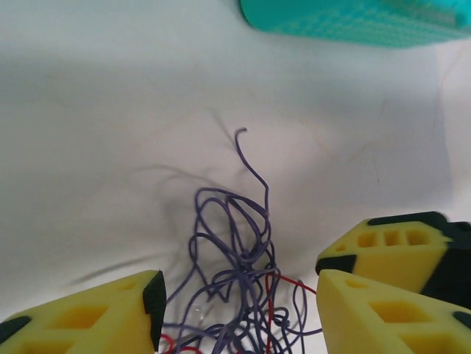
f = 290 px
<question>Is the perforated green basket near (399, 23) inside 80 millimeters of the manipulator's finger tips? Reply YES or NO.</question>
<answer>NO</answer>
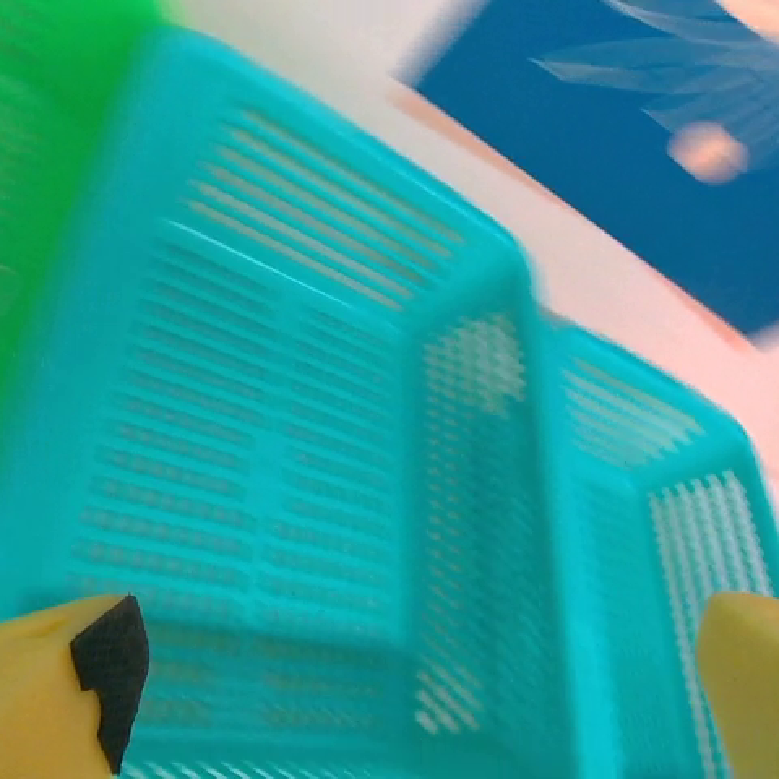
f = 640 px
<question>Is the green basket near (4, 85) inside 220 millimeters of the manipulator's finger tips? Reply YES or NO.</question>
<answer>NO</answer>
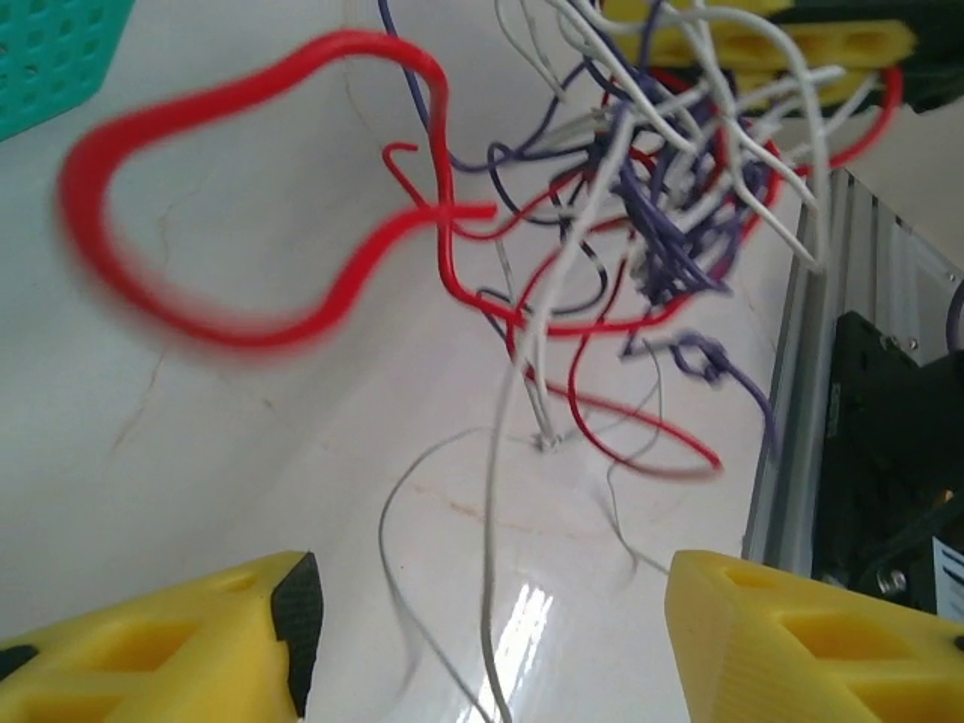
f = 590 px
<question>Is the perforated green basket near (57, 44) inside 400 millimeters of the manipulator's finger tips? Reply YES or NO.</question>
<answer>YES</answer>
